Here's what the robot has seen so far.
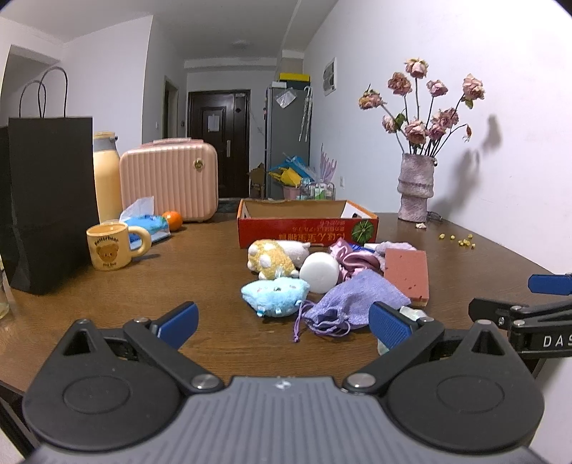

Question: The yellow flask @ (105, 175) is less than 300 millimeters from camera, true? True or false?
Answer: false

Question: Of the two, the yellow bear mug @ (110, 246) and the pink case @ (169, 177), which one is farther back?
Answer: the pink case

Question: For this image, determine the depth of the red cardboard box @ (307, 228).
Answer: about 595 millimeters

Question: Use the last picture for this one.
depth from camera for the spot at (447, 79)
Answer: about 823 millimeters

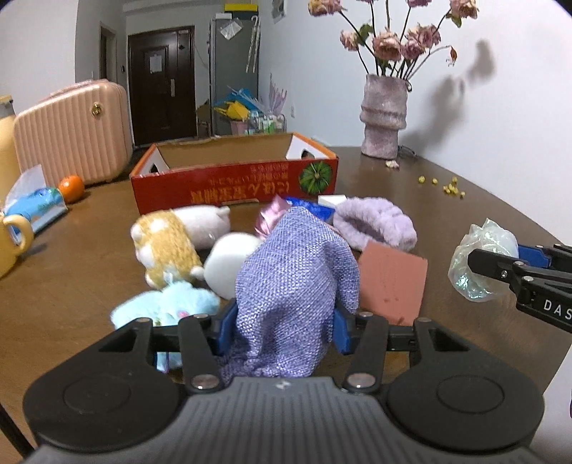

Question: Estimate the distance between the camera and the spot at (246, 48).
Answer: about 2474 millimeters

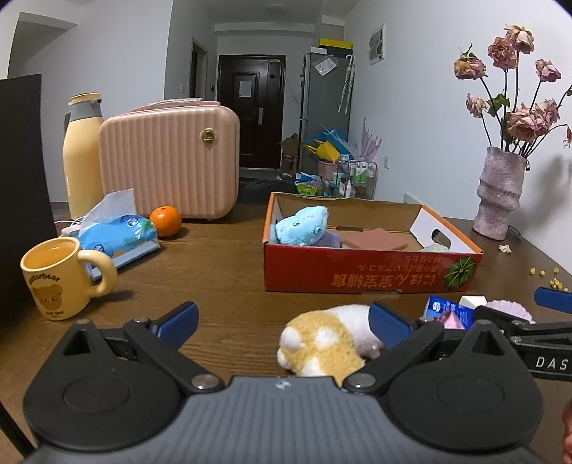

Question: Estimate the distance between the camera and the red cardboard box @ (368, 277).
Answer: about 336 millimeters

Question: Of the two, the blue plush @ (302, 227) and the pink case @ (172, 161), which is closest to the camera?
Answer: the blue plush

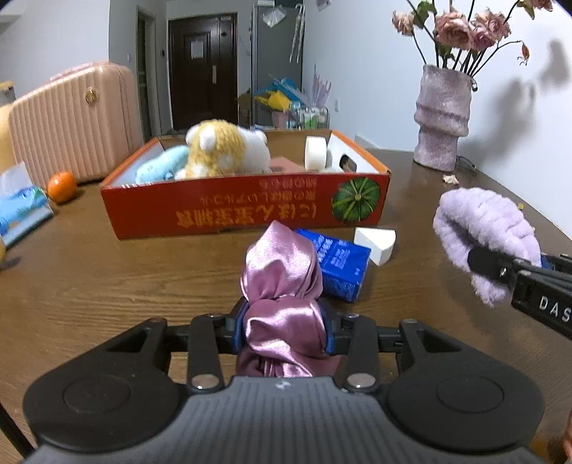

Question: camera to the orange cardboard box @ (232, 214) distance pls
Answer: about 283 millimeters

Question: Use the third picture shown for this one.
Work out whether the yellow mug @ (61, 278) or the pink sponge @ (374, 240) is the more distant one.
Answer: the pink sponge

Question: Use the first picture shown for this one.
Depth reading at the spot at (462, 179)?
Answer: about 851 millimeters

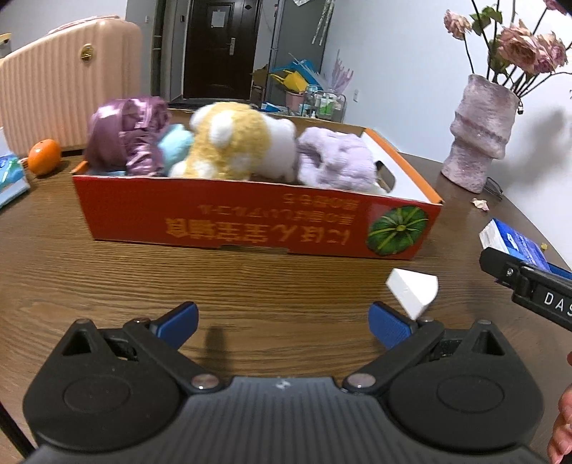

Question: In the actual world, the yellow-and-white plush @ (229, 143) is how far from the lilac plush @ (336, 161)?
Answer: about 86 millimeters

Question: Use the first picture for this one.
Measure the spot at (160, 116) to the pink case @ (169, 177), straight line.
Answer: about 3127 millimeters

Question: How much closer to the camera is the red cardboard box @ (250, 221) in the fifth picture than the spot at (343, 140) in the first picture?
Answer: 1933 millimeters

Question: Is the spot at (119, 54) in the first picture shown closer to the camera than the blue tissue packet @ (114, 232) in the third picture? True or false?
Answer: false

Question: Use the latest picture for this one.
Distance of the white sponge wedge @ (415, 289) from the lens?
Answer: about 196 millimeters

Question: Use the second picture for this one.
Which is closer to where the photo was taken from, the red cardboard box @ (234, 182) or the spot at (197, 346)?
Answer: the spot at (197, 346)

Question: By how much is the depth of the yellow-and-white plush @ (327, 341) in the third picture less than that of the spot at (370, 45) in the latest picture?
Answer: 1130 millimeters

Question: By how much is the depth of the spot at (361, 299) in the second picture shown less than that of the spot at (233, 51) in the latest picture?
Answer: 3388 millimeters

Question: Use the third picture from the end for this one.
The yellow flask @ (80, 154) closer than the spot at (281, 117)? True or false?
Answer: true

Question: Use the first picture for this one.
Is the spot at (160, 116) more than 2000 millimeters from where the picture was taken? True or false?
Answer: true

